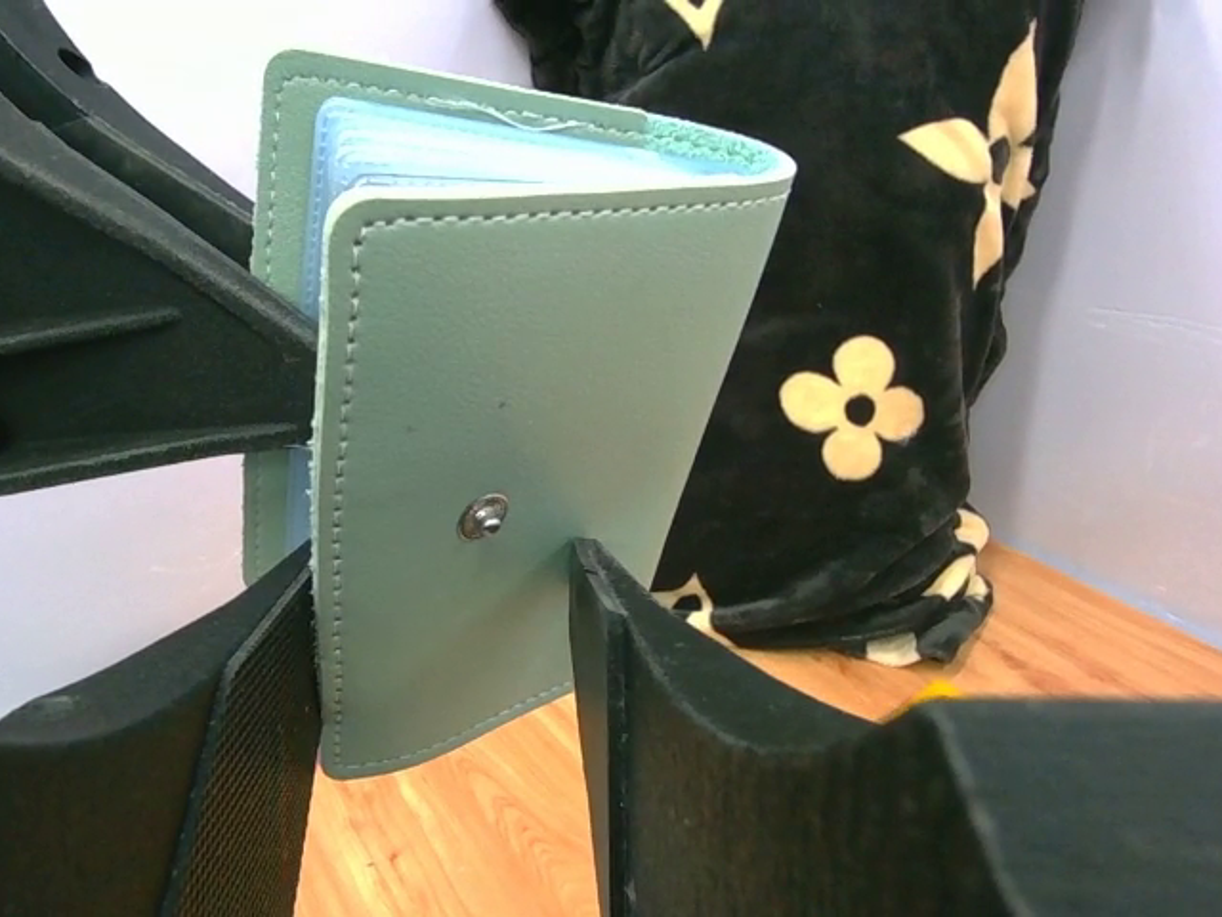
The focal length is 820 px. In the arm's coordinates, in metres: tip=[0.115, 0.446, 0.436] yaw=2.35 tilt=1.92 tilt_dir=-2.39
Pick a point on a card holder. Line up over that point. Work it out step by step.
Card holder: pixel (527, 276)
Going straight down, the gripper lands at: (456, 561)
Gap right in the image ≈ 0.015 m
Gap up in the image ≈ -0.019 m (measured parallel to the ground, though from here the point appears above the landing spot)
Image right, in the arm's axes = (cos(yaw), sin(yaw)) = (cos(2.35), sin(2.35)) = (-0.703, 0.711)
Image up, in the arm's axes = (-sin(yaw), cos(yaw)) = (-0.711, -0.703)
Move = gap right × image right + gap up × image up = 0.015 × (-0.703, 0.711) + (-0.019) × (-0.711, -0.703) = (0.003, 0.024) m
New position = tip + move = (0.115, 0.446) + (0.003, 0.024) = (0.118, 0.470) m
Distance to move = √(0.003² + 0.024²) = 0.024 m
Already lined up (within 0.02 m)? 0.024 ≥ 0.02, so no
